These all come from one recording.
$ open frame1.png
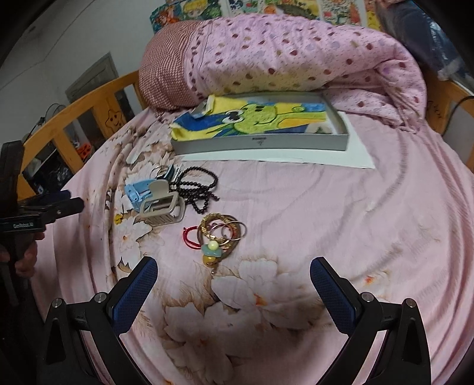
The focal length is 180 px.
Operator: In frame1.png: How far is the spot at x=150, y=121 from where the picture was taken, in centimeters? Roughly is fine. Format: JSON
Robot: {"answer_cm": 54}
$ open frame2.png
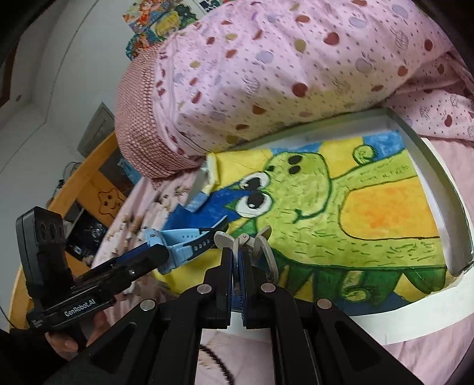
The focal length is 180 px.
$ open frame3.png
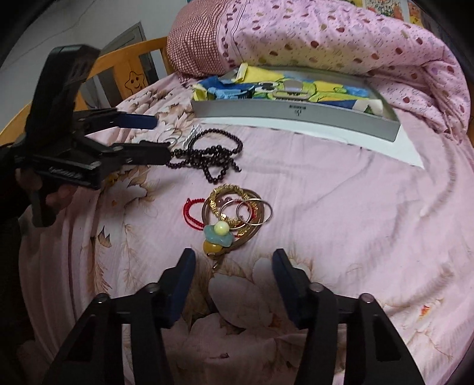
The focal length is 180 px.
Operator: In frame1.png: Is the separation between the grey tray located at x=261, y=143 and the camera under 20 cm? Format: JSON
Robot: {"answer": false}
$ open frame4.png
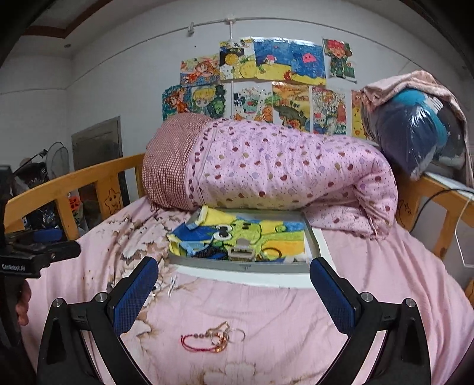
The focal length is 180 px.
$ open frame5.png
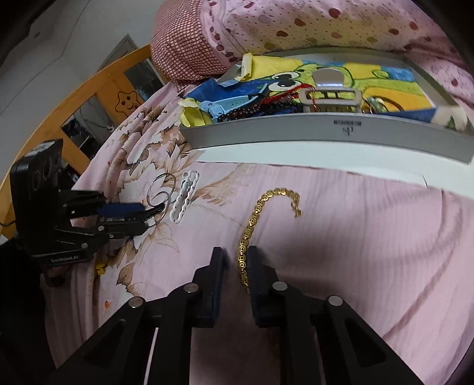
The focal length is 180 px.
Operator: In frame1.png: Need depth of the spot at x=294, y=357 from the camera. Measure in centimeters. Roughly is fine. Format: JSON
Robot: {"answer_cm": 11}
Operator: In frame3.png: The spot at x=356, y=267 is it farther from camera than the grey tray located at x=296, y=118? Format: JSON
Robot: {"answer": false}
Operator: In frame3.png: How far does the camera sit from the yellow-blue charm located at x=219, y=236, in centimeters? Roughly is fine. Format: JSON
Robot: {"answer_cm": 13}
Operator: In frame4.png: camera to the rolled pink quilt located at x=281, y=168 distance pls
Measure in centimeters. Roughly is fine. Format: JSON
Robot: {"answer_cm": 49}
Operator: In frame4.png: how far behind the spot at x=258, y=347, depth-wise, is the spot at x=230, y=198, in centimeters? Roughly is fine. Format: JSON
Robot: {"answer_cm": 34}
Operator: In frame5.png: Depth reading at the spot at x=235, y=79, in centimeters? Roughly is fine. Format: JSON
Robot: {"answer_cm": 27}
